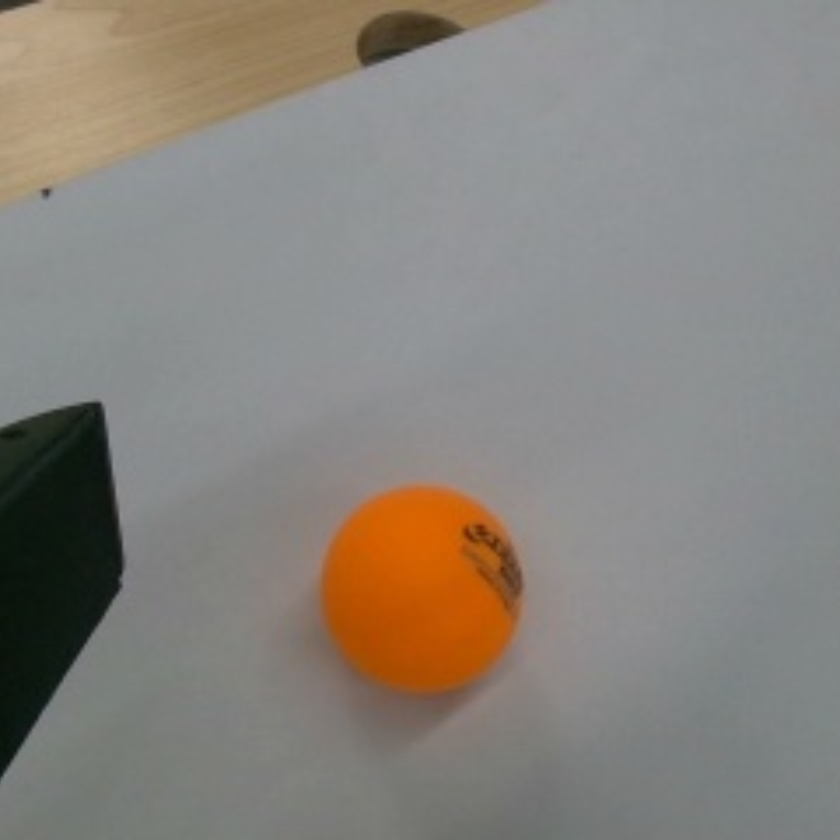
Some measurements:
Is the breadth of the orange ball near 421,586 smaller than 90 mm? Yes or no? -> Yes
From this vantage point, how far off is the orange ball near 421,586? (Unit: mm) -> ~136 mm
